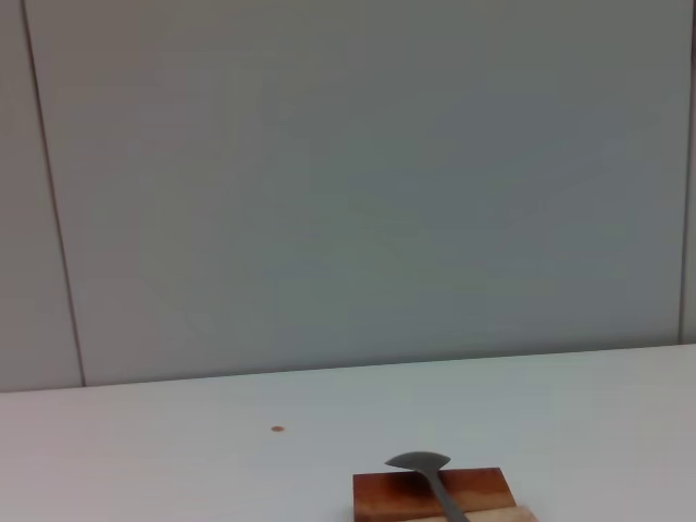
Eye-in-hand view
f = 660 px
Query: Compare the depth of the orange-brown block located at (479, 495) and the point at (357, 270); which is closer to the camera?
Result: the orange-brown block located at (479, 495)
Query: Compare the depth of the point at (639, 181) and the point at (483, 420); which is closer to the camera?
Result: the point at (483, 420)
Query: Compare the depth of the point at (673, 342) and the point at (451, 407); which is closer to the camera?
Result: the point at (451, 407)
Query: Tell me the distance from the viewpoint to the point at (475, 81).
Result: 40.1 centimetres
Query: What is the direct line distance between the orange-brown block located at (479, 495) and the point at (659, 122)?
Result: 27.7 centimetres
Query: I want to know how far the point at (659, 122) is from the camera.
Result: 41.2 centimetres
